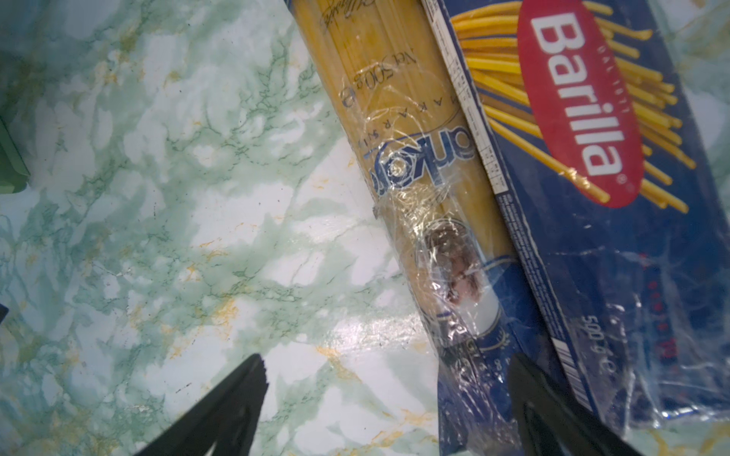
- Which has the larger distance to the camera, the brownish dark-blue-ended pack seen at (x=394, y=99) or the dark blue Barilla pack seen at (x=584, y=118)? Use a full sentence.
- In this photo, of the brownish dark-blue-ended pack seen at (x=394, y=99) and the dark blue Barilla pack seen at (x=584, y=118), the more distant one is the brownish dark-blue-ended pack.
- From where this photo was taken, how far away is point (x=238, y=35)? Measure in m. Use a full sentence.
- From the viewpoint of this photo, point (x=238, y=35) is 0.182 m away.
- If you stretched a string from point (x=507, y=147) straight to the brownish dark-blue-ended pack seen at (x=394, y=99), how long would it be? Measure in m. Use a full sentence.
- Going straight from point (x=507, y=147) to the brownish dark-blue-ended pack seen at (x=394, y=99) covers 0.054 m.
